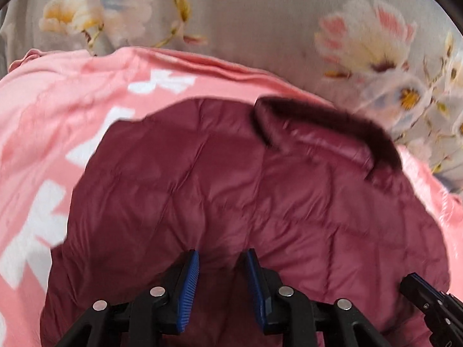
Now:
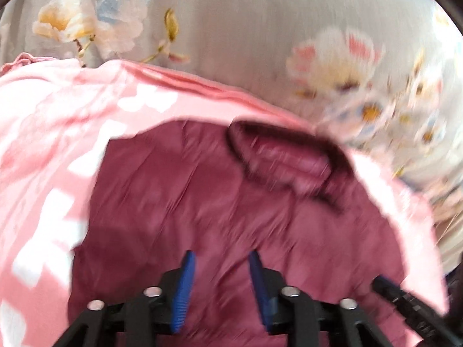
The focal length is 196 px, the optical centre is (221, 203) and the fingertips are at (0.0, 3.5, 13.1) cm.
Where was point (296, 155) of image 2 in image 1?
[335, 138]
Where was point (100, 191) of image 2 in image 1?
[90, 176]
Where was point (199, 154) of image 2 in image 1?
[216, 131]
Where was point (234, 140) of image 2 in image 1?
[260, 118]
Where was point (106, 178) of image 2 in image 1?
[95, 163]
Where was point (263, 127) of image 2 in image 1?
[296, 104]
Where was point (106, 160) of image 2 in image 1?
[102, 143]
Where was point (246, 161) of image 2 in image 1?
[277, 143]
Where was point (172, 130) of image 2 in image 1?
[187, 109]
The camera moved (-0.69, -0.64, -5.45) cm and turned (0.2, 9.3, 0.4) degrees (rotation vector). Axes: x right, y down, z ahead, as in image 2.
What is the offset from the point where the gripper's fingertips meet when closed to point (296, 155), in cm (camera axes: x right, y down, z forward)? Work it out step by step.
In image 1: (335, 138)
Lens distortion: too large to triangulate
Estimated depth ≈ 30.2 cm
Right of the camera ≈ 12.3 cm
Down from the camera ≈ -7.9 cm
Offset = (right, down, depth) - fingertips = (12.3, -7.9, 30.2) - (0.0, 3.5, 13.1) = (12.3, -11.4, 17.1) cm
If I closed now, would that point be between the fingertips? no
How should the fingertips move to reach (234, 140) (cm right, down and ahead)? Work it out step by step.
In image 1: (260, 118)
Lens distortion: too large to triangulate
Estimated depth ≈ 26.4 cm
Right of the camera ≈ 1.8 cm
Down from the camera ≈ -8.8 cm
Offset = (right, down, depth) - fingertips = (1.8, -8.8, 26.4) - (0.0, 3.5, 13.1) = (1.8, -12.3, 13.3) cm
If I closed now, would that point be between the fingertips? no
